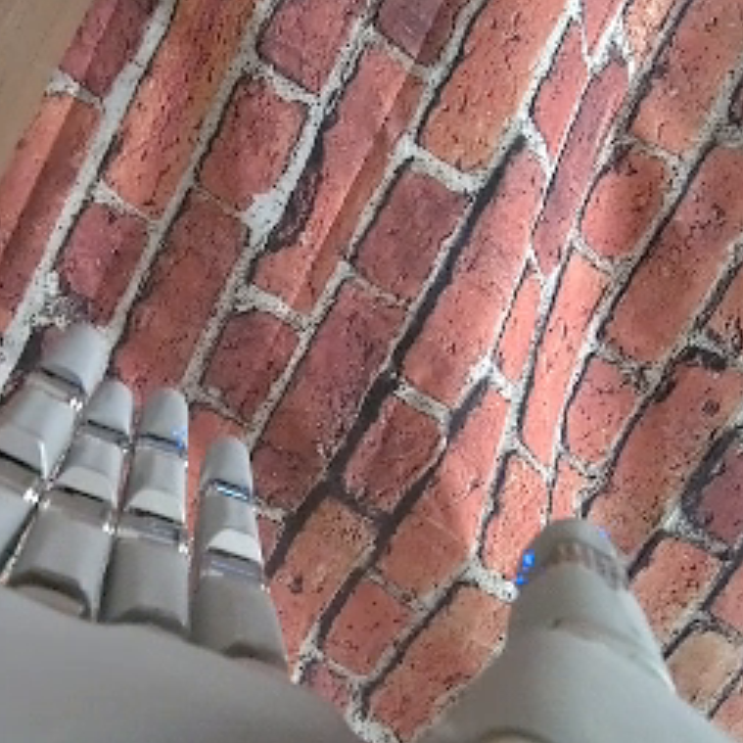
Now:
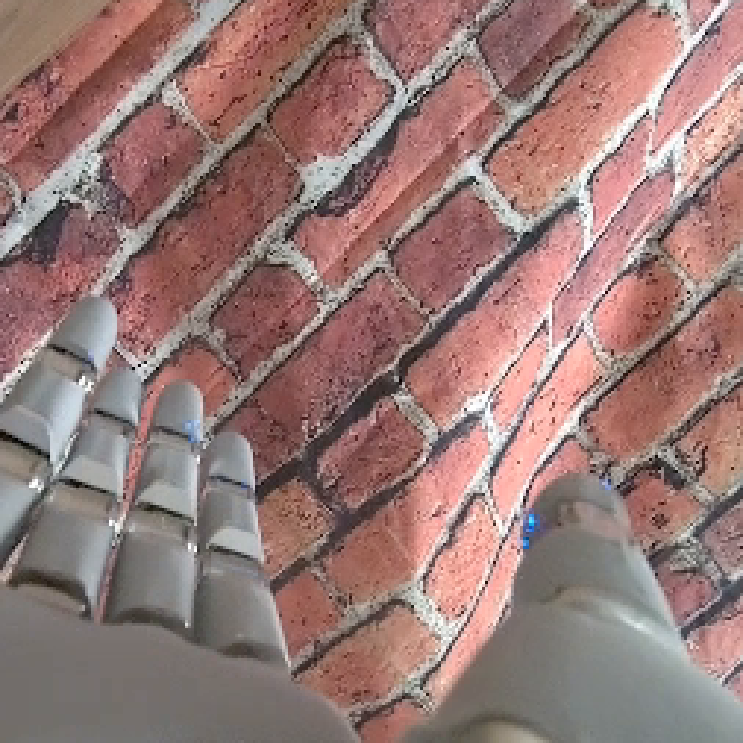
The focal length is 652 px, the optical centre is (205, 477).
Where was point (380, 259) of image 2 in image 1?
[343, 270]
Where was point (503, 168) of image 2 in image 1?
[438, 137]
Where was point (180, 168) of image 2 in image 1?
[131, 255]
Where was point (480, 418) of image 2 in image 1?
[488, 383]
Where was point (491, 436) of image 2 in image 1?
[507, 392]
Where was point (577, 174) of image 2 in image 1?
[515, 112]
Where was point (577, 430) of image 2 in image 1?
[597, 346]
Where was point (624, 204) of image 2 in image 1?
[576, 112]
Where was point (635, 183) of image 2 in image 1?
[582, 87]
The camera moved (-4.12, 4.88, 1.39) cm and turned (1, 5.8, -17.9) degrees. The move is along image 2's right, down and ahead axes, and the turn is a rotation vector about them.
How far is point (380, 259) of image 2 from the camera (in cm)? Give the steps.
Match in image 1: (343, 270)
Lens distortion: small, but non-square pixels can throw off triangulation
Depth ~ 51.7 cm
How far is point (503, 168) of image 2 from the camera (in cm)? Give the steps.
Match in image 1: (438, 137)
Lens distortion: small, but non-square pixels can throw off triangulation
Depth ~ 51.2 cm
